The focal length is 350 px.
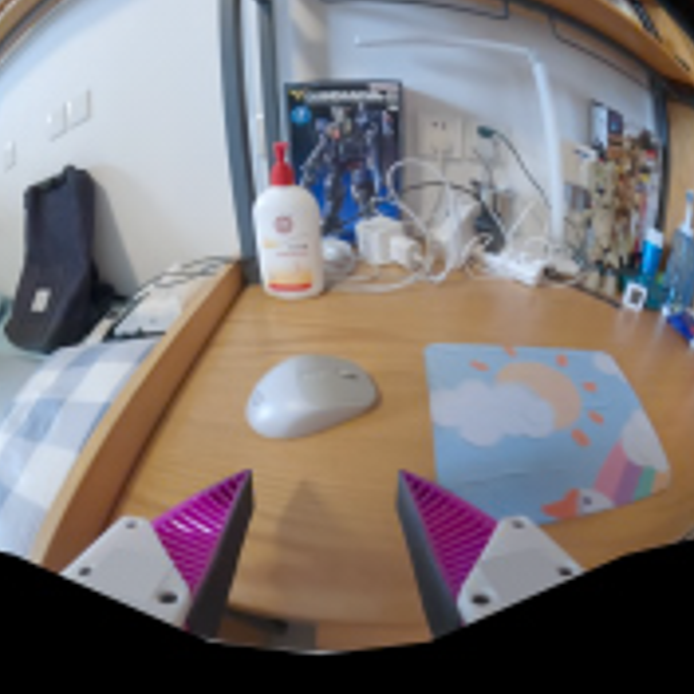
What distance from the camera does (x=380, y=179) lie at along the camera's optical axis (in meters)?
0.52

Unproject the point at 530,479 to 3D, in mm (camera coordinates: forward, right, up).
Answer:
(226, 144, -102)

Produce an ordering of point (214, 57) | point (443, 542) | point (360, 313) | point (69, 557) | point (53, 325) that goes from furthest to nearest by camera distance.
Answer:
point (53, 325), point (214, 57), point (360, 313), point (69, 557), point (443, 542)

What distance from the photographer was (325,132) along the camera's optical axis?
478mm

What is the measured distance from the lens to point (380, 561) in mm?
185

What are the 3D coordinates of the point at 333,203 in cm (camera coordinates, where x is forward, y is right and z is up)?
(55.3, -2.1, 24.5)

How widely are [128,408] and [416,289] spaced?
385 mm

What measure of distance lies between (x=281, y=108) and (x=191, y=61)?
10.73 inches

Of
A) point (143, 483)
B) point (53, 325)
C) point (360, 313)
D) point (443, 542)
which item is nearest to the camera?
point (443, 542)

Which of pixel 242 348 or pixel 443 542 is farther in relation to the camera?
pixel 242 348

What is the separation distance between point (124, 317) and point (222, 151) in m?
0.41

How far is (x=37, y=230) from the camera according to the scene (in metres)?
0.61

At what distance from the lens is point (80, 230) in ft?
1.90

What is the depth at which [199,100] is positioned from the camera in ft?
1.68

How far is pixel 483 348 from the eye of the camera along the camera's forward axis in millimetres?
361

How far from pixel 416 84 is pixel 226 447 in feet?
2.08

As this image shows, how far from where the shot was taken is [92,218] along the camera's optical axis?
0.61 metres

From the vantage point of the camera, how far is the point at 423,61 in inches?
17.43

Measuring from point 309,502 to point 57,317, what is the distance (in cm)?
73.0

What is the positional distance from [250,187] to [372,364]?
11.19 inches

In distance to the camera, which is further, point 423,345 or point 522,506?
point 423,345

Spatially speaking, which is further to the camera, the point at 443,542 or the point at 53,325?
the point at 53,325

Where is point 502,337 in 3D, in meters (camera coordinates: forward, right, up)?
(0.380, 0.185, 0.011)
